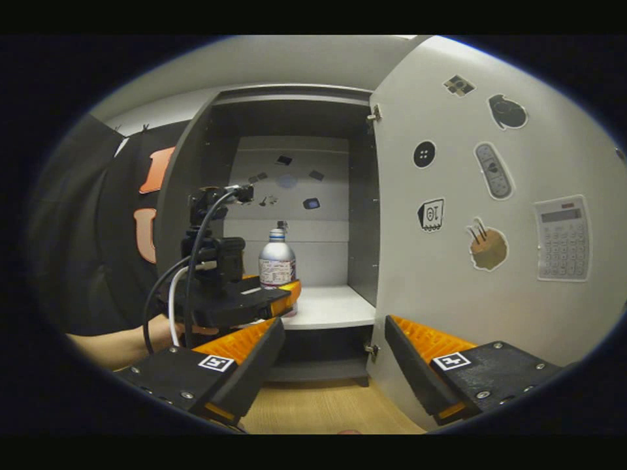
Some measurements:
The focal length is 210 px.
(1) Find the distance between the white cabinet door at (501, 215) and the camera. Report lengths in millimeters. A rough figure will do. Spell it out.
Solution: One hundred seven millimetres
(2) Tell me how far into the scene point (266, 352) sits, measured from the camera. Report lengths in millimeters. A rough figure will do. Spell it out.
Solution: One hundred four millimetres
(3) Which is the more distant of point (455, 320) and point (226, 104)?
Solution: Point (226, 104)
(4) Camera-wise, point (245, 260) or point (198, 140), which is closer?
Solution: Point (198, 140)
